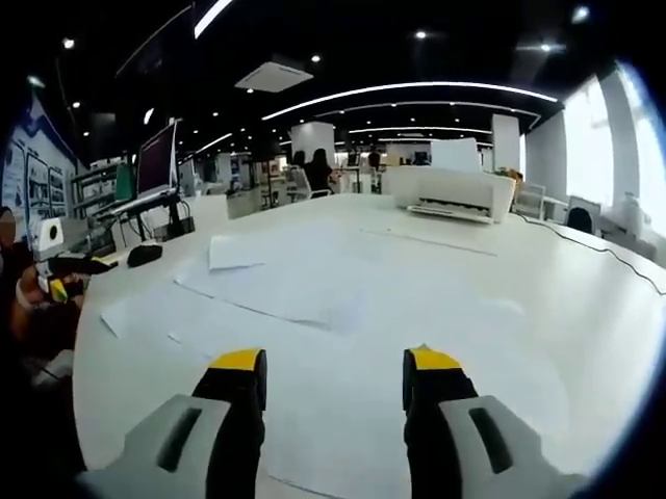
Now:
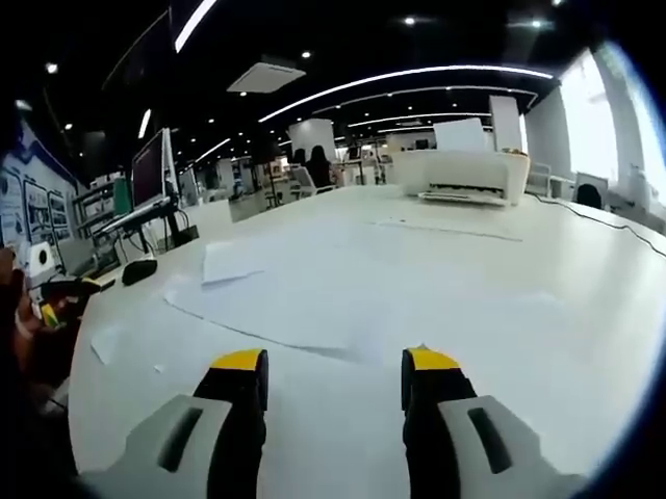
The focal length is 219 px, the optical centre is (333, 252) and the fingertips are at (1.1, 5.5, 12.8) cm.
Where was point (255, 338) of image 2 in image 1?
[260, 314]
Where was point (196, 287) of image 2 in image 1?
[204, 272]
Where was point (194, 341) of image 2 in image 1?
[206, 315]
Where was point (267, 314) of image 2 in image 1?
[270, 297]
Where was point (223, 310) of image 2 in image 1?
[231, 292]
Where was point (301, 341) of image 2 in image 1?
[297, 324]
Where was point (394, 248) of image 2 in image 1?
[380, 253]
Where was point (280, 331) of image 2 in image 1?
[281, 310]
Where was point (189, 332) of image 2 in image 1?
[201, 308]
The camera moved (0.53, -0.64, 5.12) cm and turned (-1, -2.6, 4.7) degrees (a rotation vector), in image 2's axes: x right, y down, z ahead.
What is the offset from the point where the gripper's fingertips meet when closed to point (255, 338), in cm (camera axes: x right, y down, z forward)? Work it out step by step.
Same point in image 1: (260, 314)
Lens distortion: too large to triangulate
Depth ≈ 16.7 cm
Right of the camera ≈ -6.6 cm
Down from the camera ≈ 7.3 cm
From the fingertips = (right, down, depth) - fingertips = (-6.6, 7.3, 16.7) - (1.1, 5.5, 12.8) = (-7.7, 1.8, 3.9) cm
Between the fingers? no
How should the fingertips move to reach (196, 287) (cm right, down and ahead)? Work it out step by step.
Same point in image 1: (204, 272)
Lens distortion: too large to triangulate
Depth ≈ 26.7 cm
Right of the camera ≈ -19.7 cm
Down from the camera ≈ 5.0 cm
From the fingertips = (right, down, depth) - fingertips = (-19.7, 5.0, 26.7) - (1.1, 5.5, 12.8) = (-20.8, -0.5, 13.9) cm
Between the fingers? no
